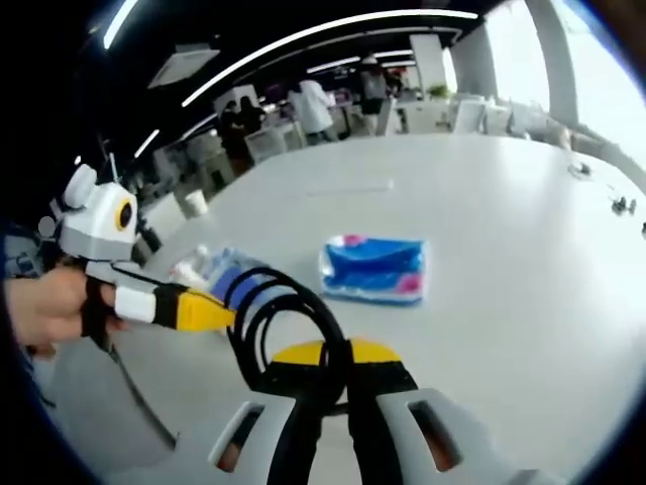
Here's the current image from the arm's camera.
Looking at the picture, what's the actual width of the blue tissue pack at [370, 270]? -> The real width of the blue tissue pack at [370, 270] is roughly 0.136 metres.
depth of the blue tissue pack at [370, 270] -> The photo places the blue tissue pack at [370, 270] at a depth of 0.269 metres.
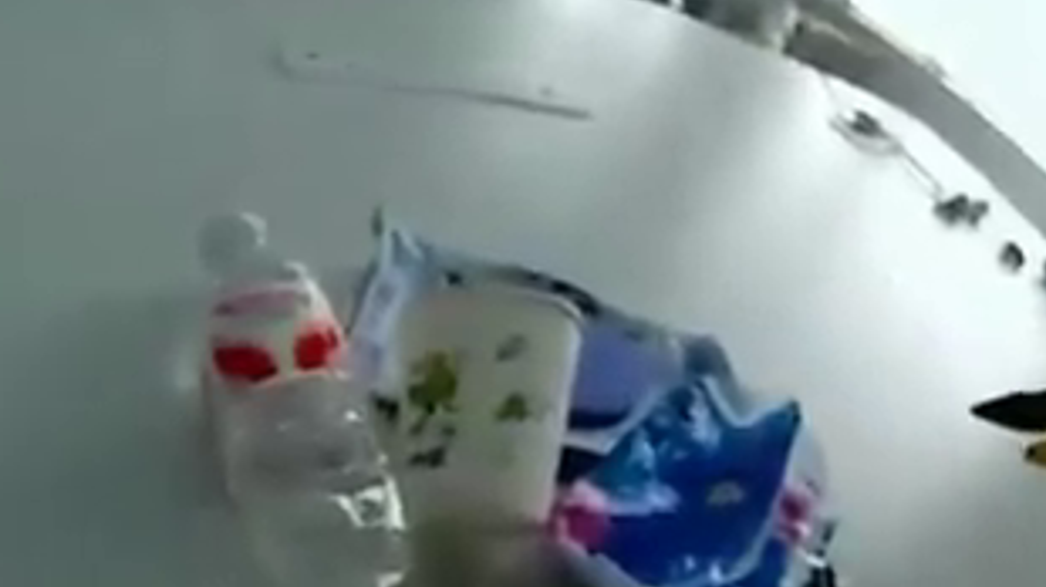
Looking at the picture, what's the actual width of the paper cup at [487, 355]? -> The real width of the paper cup at [487, 355] is roughly 0.060 metres.
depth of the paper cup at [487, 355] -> The photo places the paper cup at [487, 355] at a depth of 0.248 metres.
